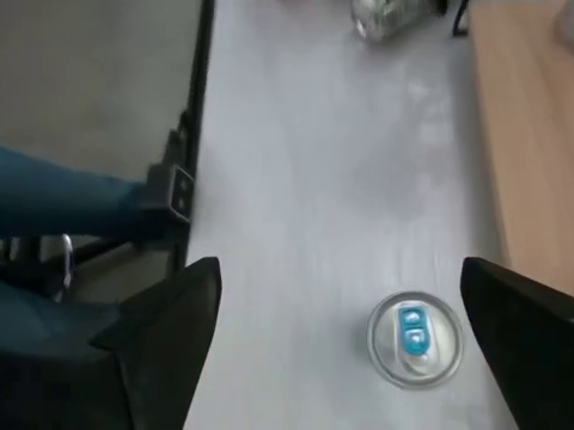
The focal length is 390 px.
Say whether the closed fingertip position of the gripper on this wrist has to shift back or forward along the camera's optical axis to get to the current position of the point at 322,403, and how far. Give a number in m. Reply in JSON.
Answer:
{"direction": "forward", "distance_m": 0.215}

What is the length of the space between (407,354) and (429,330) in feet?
0.059

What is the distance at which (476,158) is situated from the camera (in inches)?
14.30

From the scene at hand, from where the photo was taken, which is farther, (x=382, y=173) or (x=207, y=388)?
(x=382, y=173)

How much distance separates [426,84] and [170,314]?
392mm

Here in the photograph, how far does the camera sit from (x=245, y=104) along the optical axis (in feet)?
1.374

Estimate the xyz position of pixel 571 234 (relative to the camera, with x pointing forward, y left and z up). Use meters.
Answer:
(0.289, -0.223, -0.015)

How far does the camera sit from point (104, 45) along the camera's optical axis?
152.6cm

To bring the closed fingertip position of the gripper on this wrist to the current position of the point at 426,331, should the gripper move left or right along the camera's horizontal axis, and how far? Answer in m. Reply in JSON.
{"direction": "right", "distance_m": 0.058}

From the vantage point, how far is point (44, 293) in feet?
4.045

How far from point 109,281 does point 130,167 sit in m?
0.384

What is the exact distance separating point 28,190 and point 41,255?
2.480ft

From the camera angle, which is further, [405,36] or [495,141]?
[405,36]

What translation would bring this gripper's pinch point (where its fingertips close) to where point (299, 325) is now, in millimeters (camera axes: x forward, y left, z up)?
(236, 5, -80)

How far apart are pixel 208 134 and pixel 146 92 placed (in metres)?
1.163

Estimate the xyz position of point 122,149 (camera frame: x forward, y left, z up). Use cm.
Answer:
(137.8, 57.0, 22.7)

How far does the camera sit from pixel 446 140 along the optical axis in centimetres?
37.3

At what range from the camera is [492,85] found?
0.334 metres

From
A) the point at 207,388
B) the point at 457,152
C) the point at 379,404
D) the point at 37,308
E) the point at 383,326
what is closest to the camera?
the point at 383,326

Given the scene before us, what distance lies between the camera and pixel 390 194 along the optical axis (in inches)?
14.43

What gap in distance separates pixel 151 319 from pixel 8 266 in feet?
4.480

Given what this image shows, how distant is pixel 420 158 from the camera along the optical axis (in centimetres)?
37.2

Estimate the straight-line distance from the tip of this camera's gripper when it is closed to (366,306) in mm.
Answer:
247

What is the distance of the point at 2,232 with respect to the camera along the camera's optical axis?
2.147 feet

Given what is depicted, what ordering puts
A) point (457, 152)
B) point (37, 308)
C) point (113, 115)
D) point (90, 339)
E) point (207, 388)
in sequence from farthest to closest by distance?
1. point (113, 115)
2. point (37, 308)
3. point (457, 152)
4. point (207, 388)
5. point (90, 339)

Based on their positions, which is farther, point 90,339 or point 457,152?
point 457,152

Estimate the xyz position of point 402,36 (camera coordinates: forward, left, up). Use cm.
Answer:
(41.4, -12.6, 19.5)
